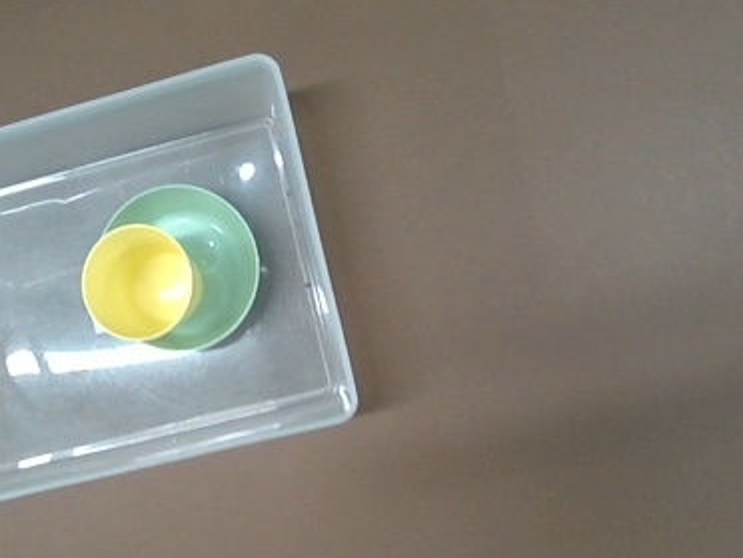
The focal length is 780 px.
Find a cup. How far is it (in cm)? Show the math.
Location: (140, 283)
Endpoints: (110, 232), (165, 332)
Apparent span = sqrt((165 - 110)^2 + (332 - 232)^2) = 114 px
Physical span ≈ 8.2 cm
Distance = focal length * physical span / apparent span = 780 * 8.2 / 114 = 56.1 cm
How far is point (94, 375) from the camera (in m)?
0.615
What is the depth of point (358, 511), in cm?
60.7
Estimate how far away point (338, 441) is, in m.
0.605
